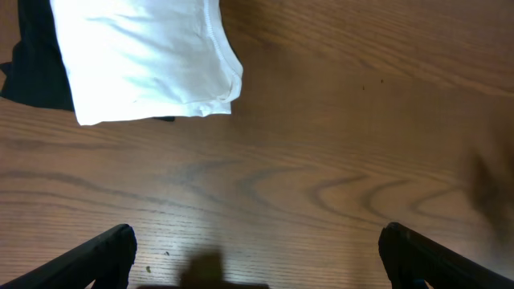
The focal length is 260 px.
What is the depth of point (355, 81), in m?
0.434
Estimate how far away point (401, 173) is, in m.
0.452
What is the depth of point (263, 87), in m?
0.401
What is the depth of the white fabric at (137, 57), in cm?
29.5
